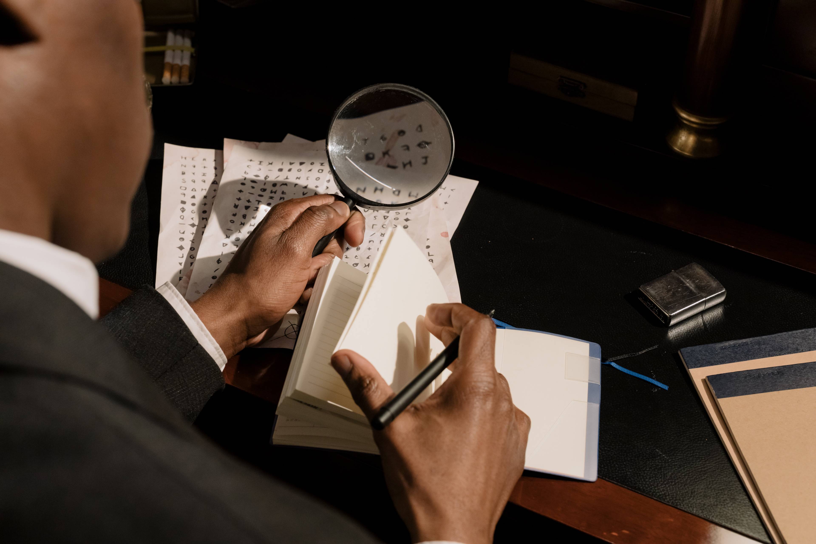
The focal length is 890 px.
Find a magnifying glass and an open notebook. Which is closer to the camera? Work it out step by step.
Magnifying glass: at (388, 148), depth ≈ 78.7 cm
Open notebook: at (411, 347), depth ≈ 66.4 cm
Depths: 66.4 < 78.7
Answer: open notebook
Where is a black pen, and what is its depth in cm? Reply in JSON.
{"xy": [417, 385], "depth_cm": 60.8}
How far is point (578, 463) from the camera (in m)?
0.657
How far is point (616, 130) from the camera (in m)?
0.856
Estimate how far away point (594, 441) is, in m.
0.670
